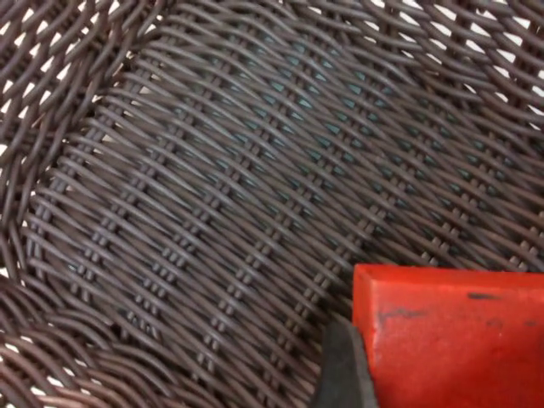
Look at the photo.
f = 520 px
Prompt: Estimate depth: the surface at (370, 73). (Unit: m)
Response: 0.176 m

Prompt: Can the camera see the woven basket floor right now?
Response: yes

Prompt: From the camera, how far is the surface at (440, 319) in m?
Response: 0.098 m

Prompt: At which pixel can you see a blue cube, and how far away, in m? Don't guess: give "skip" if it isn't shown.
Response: skip

